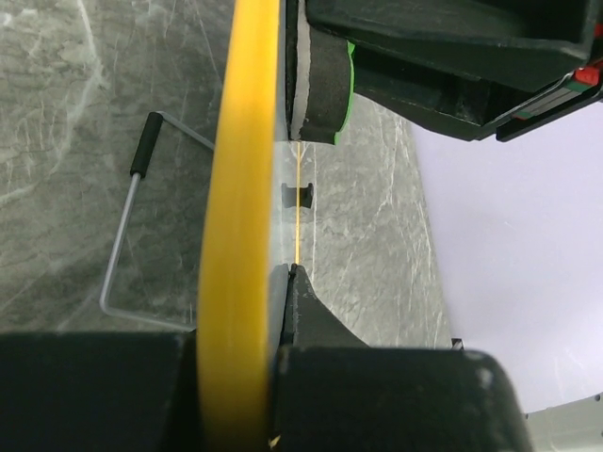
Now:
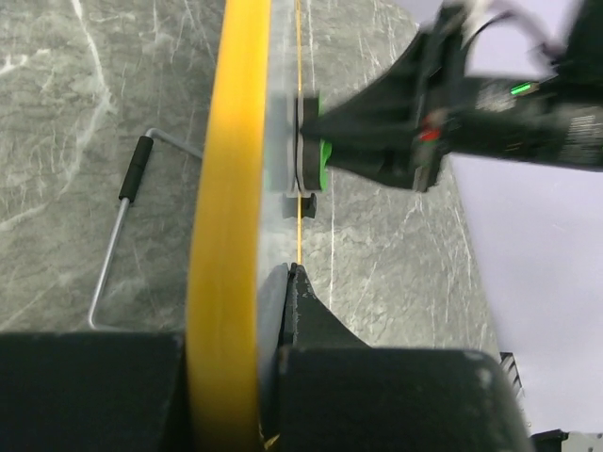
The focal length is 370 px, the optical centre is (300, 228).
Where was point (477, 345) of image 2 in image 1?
[433, 332]
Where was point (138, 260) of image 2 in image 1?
[132, 247]
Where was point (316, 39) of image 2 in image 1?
hidden
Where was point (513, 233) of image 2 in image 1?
[469, 228]
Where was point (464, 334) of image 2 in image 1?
[424, 322]
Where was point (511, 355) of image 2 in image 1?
[460, 341]
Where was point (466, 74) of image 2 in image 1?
moved
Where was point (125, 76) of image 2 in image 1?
[118, 48]
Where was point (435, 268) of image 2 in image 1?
[402, 260]
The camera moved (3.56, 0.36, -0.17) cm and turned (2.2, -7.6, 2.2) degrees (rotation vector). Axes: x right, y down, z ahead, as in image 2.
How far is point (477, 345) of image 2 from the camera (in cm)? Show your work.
Match in image 1: (433, 332)
Lens distortion: small
With the camera's turn undone = (433, 332) rotated by (-2.2, 7.6, -2.2) degrees = (498, 348)
Shift in x = 498 - 477 = 21 px
Pixels from centre = 498 - 300 = 198 px
Depth = (focal length · move right - pixels from centre · move ahead) / shift = (370 · 3.56 - 198 · (-0.17)) / 21 = (1317.2 - (-33.66)) / 21 = 1350.86 / 21 = 64.3 cm
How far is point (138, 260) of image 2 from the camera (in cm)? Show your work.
Match in image 1: (132, 247)
Lens distortion: small
With the camera's turn undone = (132, 247) rotated by (-2.2, 7.6, -2.2) degrees = (189, 265)
Shift in x = 189 - 138 = 51 px
Pixels from centre = 189 - 300 = -111 px
Depth = (focal length · move right - pixels from centre · move ahead) / shift = (370 · 3.56 - (-111) · (-0.17)) / 51 = (1317.2 - 18.87) / 51 = 1298.33 / 51 = 25.5 cm
